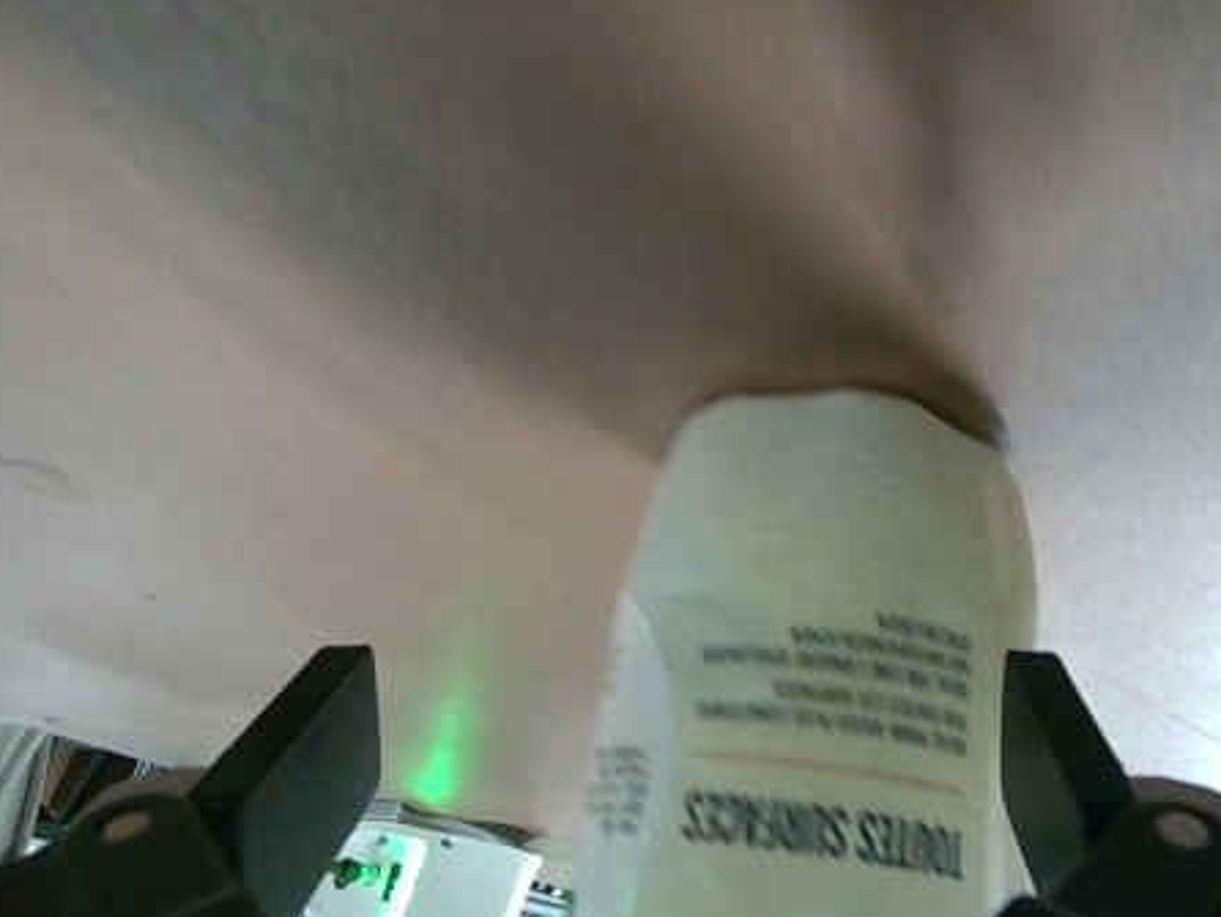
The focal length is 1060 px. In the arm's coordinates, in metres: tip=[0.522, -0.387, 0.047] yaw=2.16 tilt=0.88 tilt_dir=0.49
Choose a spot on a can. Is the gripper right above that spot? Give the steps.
Can: pixel (817, 682)
Where the gripper would land: (729, 426)
Offset right in the image ~ 0.019 m
Offset up in the image ~ 0.014 m, after correcting for the viewing angle (in raw pixels, the point is below the landing spot)
Image right, in the arm's axes = (cos(yaw), sin(yaw)) = (cos(2.16), sin(2.16)) = (-0.556, 0.831)
Image up, in the arm's axes = (-sin(yaw), cos(yaw)) = (-0.831, -0.556)
Move = offset right * image right + offset up * image up = 0.019 * (-0.556, 0.831) + 0.014 * (-0.831, -0.556) = (-0.022, 0.008) m
Goal = tip + move = (0.522, -0.387) + (-0.022, 0.008) = (0.500, -0.379) m
Distance to move = sqrt((-0.022)**2 + 0.008**2) = 0.023 m
Lined up (within 0.02 m)? 0.023 >= 0.02, so no
